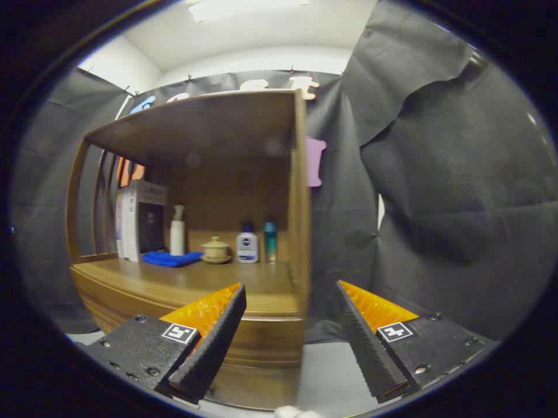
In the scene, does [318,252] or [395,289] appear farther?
[318,252]

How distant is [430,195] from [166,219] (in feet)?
2.795

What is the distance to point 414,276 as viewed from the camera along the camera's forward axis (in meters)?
0.470

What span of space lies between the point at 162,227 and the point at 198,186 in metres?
0.207

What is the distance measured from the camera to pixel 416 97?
1.138 ft

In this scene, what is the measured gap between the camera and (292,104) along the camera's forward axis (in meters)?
0.268

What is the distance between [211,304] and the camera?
0.106m

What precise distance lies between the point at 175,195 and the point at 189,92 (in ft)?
2.554

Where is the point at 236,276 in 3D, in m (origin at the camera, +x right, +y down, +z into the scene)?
(-0.099, 0.176, 0.393)

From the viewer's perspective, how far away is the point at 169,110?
0.837ft

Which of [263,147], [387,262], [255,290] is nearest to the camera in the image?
[255,290]

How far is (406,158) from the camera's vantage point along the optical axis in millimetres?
498

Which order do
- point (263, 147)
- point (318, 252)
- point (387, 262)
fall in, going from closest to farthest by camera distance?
point (263, 147) → point (387, 262) → point (318, 252)

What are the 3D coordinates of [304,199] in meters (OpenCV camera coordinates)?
(0.031, -0.013, 0.227)

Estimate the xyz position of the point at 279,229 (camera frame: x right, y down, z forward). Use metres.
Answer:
(0.001, 0.069, 0.561)

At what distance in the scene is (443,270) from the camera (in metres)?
0.358

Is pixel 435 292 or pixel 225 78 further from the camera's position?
pixel 225 78

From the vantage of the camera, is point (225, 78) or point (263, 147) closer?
point (263, 147)

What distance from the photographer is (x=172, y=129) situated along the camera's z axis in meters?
0.327

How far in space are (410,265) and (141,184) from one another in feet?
3.011

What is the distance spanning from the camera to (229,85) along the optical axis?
2.598 ft

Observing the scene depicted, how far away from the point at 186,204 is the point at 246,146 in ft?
0.991

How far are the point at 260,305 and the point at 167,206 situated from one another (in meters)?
0.514
